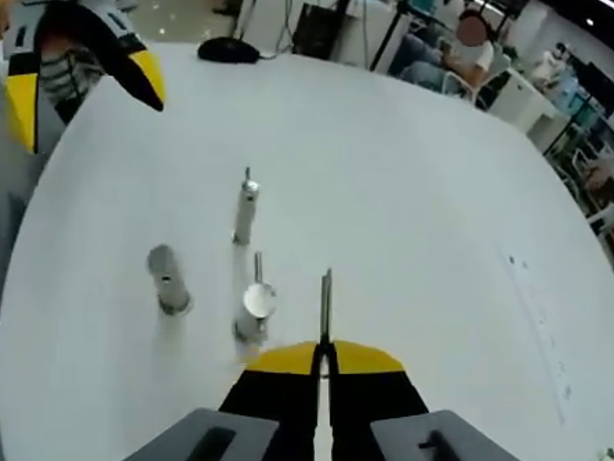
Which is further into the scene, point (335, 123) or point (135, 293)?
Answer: point (335, 123)
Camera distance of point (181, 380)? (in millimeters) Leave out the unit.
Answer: 168
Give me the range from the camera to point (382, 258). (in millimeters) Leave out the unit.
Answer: 278
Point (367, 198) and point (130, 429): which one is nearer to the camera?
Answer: point (130, 429)
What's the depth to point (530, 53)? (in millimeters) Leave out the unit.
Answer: 3359
